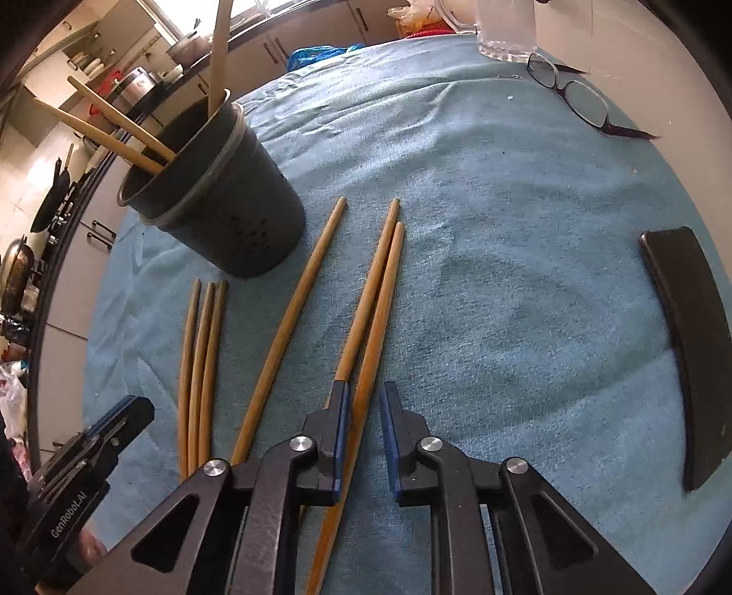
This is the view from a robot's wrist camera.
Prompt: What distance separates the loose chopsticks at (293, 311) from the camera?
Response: about 15.2 cm

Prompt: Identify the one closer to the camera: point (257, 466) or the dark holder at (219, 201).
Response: point (257, 466)

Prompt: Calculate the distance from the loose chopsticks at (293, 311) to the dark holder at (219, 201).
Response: about 7.1 cm

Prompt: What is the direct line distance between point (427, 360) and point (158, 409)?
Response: about 20.2 cm

